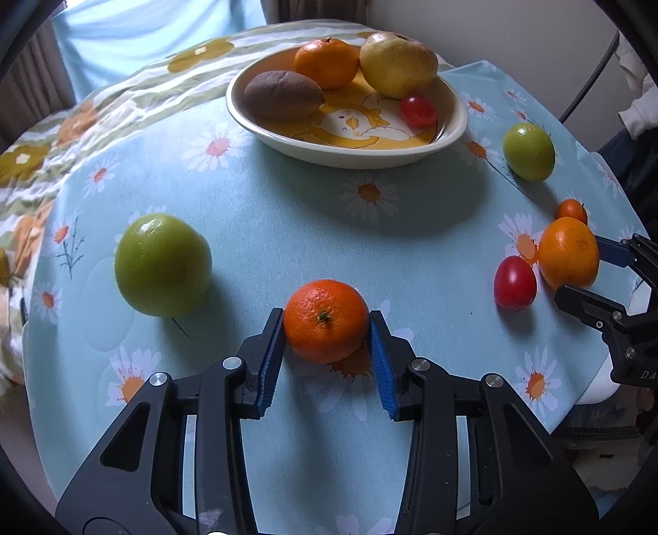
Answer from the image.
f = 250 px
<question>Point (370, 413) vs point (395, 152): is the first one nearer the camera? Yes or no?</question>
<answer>Yes</answer>
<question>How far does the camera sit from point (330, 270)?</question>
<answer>~13.8cm</answer>
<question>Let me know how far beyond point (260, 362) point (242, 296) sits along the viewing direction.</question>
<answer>~5.4cm</answer>
